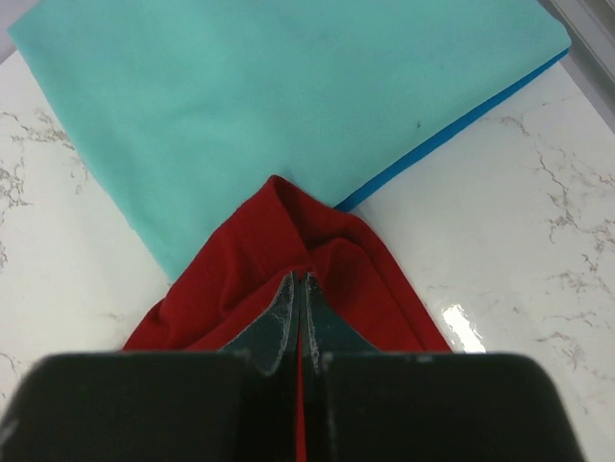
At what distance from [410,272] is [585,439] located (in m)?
0.11

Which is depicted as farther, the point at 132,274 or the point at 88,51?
the point at 132,274

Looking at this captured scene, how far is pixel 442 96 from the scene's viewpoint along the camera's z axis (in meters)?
0.16

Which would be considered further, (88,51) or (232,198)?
(88,51)

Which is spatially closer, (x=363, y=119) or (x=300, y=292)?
(x=300, y=292)

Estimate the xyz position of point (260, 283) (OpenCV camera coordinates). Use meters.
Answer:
(-0.022, 0.026, 0.188)

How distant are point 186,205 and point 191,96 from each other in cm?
5.7

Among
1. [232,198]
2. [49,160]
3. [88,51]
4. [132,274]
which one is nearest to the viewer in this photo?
[232,198]

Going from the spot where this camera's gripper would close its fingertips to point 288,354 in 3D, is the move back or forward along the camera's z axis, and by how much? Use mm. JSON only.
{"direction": "back", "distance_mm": 74}

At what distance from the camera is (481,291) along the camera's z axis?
7.36 inches

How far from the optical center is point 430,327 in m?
0.19

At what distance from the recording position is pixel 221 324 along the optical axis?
195mm

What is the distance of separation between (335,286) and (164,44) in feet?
0.52

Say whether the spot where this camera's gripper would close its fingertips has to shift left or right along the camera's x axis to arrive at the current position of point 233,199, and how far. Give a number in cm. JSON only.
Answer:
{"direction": "left", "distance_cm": 3.5}

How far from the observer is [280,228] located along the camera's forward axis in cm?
18.1

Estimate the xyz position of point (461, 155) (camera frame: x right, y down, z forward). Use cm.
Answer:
(8.0, -3.9, 19.2)

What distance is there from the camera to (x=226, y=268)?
0.623 feet

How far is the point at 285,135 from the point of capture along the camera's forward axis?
0.594 ft

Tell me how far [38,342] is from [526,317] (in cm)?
30.8

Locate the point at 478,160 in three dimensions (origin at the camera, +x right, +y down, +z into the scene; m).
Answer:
(0.088, -0.036, 0.190)

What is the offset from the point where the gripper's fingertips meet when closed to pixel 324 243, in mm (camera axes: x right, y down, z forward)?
(11, -15, 43)

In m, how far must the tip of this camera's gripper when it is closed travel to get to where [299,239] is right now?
0.04

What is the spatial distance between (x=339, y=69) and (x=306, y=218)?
72mm

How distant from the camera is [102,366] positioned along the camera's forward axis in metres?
0.03

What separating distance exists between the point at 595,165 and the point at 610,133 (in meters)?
0.02

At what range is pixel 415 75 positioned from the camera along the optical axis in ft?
0.54

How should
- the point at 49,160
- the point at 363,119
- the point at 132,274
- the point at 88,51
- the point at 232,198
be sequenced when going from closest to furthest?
the point at 363,119 < the point at 232,198 < the point at 88,51 < the point at 132,274 < the point at 49,160
